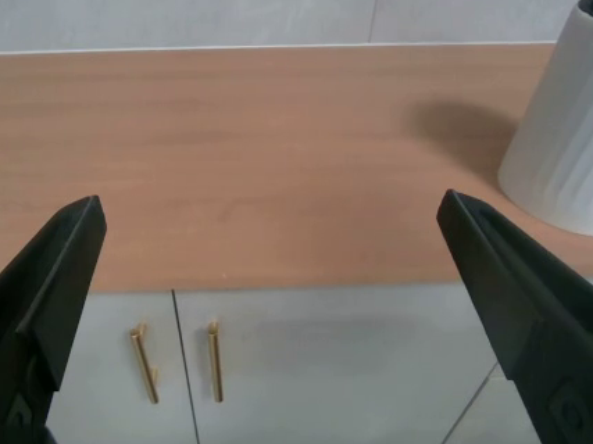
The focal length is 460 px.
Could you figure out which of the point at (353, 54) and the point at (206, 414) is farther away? the point at (353, 54)
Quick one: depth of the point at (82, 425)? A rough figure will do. around 63 cm
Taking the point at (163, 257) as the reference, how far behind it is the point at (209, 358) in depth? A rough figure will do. around 9 cm
